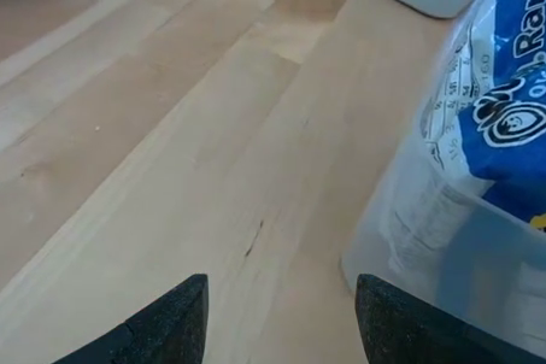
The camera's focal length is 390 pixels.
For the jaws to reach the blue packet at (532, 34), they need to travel 8.3 cm right, 6.9 cm up and 4.1 cm forward.
